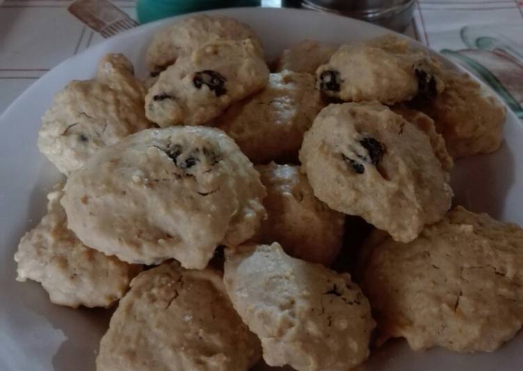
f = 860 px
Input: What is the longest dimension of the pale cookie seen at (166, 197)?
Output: about 0.065 m
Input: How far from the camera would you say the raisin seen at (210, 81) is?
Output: about 0.313 m
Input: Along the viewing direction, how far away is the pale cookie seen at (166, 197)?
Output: about 0.276 m
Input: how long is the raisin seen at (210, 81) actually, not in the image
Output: about 0.013 m
